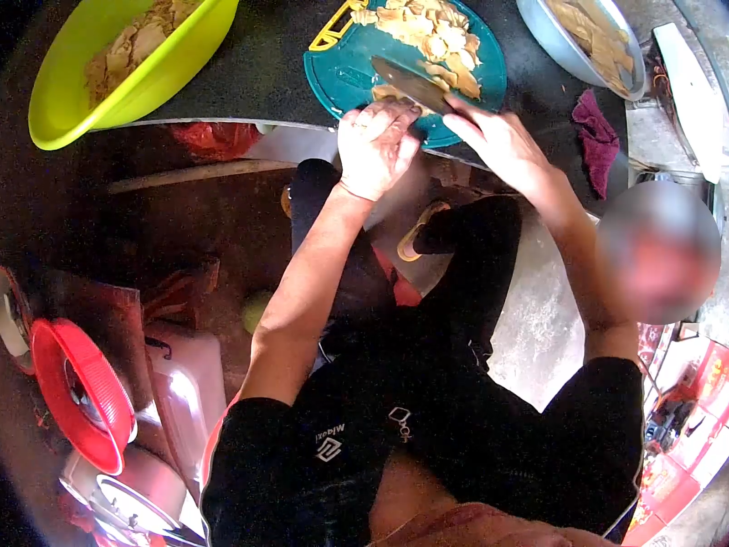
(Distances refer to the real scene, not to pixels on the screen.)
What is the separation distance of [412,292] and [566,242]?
0.404 meters

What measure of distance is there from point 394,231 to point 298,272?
0.727 m

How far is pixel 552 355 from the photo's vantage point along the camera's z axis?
1.262 m

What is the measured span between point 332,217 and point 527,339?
1288 mm

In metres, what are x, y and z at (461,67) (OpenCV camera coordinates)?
(0.129, -0.288, 0.296)

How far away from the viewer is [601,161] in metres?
0.346

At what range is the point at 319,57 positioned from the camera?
0.915 feet

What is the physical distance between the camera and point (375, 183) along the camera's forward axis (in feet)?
1.079

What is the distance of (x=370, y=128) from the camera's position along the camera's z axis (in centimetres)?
28.6

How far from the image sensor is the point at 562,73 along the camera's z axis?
312 mm

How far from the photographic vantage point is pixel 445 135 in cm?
32.3

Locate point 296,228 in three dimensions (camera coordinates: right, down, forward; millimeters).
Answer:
(-133, -86, 529)

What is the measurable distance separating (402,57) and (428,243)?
0.687m

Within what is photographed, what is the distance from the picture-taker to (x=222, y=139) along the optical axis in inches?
22.62

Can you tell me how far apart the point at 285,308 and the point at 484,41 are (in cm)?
48.2

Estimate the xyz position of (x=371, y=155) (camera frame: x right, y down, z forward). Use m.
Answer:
(0.006, -0.135, 0.303)

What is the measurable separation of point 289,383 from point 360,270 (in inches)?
13.34

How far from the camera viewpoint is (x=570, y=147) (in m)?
0.353
